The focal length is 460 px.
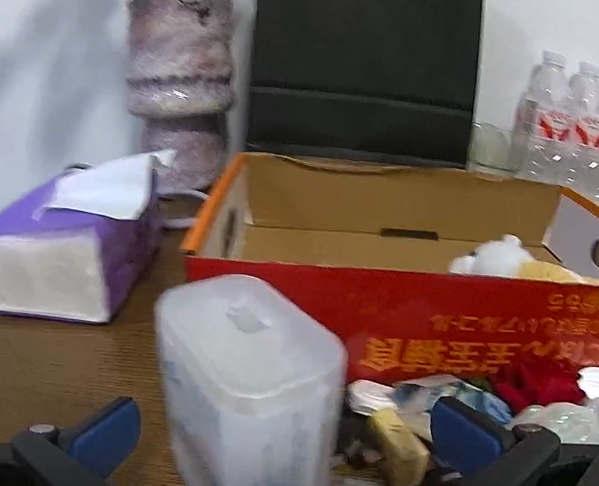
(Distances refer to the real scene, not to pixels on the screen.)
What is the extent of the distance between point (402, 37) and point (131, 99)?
318 mm

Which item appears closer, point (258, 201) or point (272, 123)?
point (258, 201)

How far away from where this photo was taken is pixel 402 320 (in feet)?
0.695

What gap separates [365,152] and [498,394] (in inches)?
14.19

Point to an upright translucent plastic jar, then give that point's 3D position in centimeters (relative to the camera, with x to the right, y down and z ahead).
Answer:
(252, 398), at (-1.2, 3.9, 11.1)

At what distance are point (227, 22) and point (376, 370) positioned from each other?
439 mm

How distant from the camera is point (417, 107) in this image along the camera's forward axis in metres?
0.486

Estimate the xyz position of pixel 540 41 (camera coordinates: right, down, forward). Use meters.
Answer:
(0.342, -0.296, 0.542)

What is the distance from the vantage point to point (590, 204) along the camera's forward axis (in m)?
0.369

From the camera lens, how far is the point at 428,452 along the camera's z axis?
0.577 feet

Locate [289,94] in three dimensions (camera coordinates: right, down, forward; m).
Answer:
(-0.010, -0.166, 0.489)

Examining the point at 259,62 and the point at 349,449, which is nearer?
the point at 349,449

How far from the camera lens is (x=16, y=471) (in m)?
0.073

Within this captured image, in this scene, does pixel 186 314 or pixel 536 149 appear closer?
pixel 186 314

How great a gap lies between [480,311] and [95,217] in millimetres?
220

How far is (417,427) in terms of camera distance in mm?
182

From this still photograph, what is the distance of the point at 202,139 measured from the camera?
0.530m

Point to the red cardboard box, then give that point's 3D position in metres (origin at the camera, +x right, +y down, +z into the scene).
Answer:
(472,319), at (0.086, 0.036, 0.212)

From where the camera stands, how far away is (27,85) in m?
0.602
